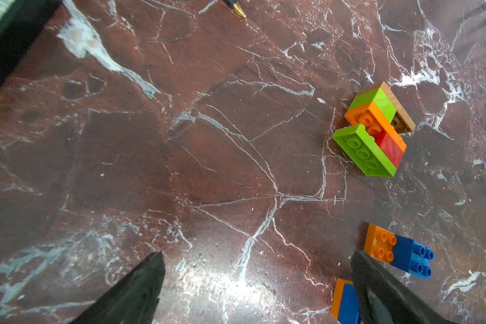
Question: Left/right offset of the blue brick at (414, 255) with respect to the end effector? No need to be exact.
Answer: Right by 166mm.

Question: Sideways distance, fingertips to the orange square brick at (381, 239)? No need to be exact.
Answer: Right by 134mm.

Question: Give me the fingertip distance to the orange oblong brick at (366, 115). No need to be exact.
Answer: Approx. 177mm.

Question: How far is the blue brick at (414, 255) in front of your fingers, counting only the gripper's forward direction? No need to be exact.
Answer: Approx. 72mm.

Question: If we only count the gripper's forward direction, how far is the orange square brick at (381, 239) from the fingertips? No need to be exact.
Answer: Approx. 82mm.

